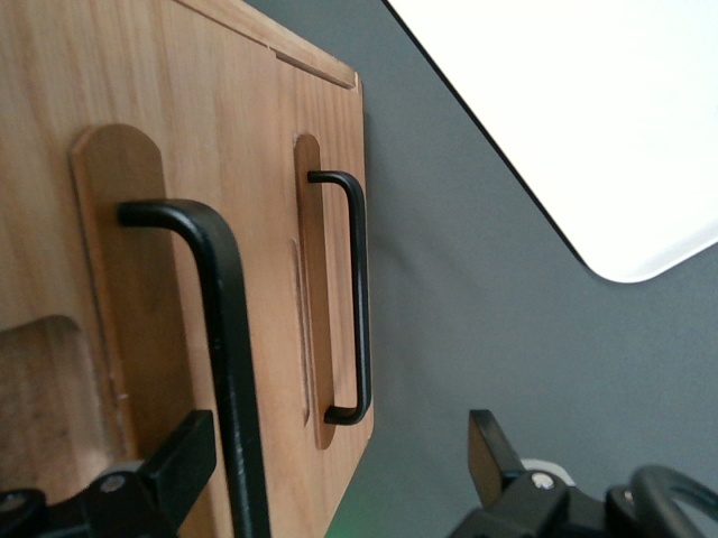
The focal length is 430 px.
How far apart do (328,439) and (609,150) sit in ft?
0.967

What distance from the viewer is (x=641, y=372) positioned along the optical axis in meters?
0.350

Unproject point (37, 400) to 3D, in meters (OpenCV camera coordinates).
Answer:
(-0.084, 0.034, 0.110)

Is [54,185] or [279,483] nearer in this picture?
[54,185]

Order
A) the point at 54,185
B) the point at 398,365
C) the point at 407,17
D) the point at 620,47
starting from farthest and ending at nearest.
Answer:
the point at 398,365, the point at 407,17, the point at 620,47, the point at 54,185

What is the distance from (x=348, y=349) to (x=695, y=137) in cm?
28.9

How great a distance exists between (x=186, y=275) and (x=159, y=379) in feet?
0.116

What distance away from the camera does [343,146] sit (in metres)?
0.321

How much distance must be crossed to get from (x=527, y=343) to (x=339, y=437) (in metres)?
0.179

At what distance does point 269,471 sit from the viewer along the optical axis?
222 mm

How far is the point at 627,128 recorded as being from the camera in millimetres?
311

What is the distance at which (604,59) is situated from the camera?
1.003 feet

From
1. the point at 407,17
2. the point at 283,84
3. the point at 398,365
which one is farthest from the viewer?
the point at 398,365

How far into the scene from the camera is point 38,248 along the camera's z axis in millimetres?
103

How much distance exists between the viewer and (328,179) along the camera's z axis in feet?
0.841

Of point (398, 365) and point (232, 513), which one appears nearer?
point (232, 513)

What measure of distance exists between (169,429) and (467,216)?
0.935ft

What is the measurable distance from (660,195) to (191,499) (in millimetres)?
351

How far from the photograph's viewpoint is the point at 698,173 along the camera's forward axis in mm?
305

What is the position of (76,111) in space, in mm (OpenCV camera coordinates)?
(-75, -41, 112)

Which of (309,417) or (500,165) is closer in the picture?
(309,417)

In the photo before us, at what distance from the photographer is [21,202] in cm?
9.9

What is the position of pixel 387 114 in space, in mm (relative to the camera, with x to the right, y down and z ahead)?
(20, -130, 364)
